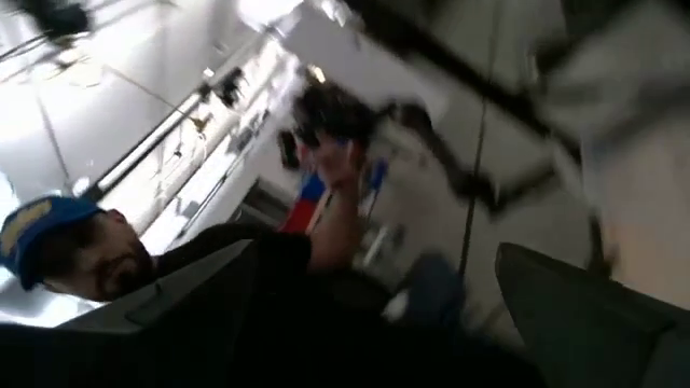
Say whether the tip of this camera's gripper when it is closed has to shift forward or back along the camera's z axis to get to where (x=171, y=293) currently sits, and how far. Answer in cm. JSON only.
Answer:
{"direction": "back", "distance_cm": 4.0}

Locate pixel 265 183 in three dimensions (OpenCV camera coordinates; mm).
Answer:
(-777, -114, 3431)

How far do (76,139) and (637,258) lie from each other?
3.28m

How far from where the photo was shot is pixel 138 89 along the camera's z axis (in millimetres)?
2858

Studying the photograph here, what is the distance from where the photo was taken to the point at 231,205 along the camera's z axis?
332.6 cm

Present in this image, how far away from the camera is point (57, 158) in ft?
8.36

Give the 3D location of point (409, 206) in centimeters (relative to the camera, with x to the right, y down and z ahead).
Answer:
(55.5, 9.5, 303.8)

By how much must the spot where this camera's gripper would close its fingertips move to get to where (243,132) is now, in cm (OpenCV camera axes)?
(-101.5, -64.2, 333.3)

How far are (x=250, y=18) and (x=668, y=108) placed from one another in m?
3.55

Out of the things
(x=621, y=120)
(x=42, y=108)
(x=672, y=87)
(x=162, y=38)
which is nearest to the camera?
(x=672, y=87)

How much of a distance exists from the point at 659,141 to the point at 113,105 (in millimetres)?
3264

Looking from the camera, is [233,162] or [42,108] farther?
[233,162]

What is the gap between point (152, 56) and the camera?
2876mm

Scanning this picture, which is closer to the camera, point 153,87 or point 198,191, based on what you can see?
point 153,87

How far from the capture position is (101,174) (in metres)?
2.83

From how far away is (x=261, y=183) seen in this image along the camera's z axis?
3421 millimetres

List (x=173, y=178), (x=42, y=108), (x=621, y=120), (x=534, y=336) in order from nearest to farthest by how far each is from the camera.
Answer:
(x=534, y=336), (x=621, y=120), (x=42, y=108), (x=173, y=178)

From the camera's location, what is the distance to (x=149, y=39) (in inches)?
110.84

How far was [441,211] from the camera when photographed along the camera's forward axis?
9.660 ft

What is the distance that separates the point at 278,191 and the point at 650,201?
309.6 cm

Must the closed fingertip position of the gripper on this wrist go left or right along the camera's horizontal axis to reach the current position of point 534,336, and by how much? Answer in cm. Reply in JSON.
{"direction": "right", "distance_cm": 3.7}

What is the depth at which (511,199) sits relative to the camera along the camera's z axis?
0.91 m

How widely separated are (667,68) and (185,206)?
3.30 meters

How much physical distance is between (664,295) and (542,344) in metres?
0.57

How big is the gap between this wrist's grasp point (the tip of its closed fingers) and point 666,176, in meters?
0.70

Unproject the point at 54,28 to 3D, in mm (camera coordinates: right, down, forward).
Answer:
(-1899, -1090, 2265)

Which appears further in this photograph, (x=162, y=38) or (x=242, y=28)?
(x=242, y=28)
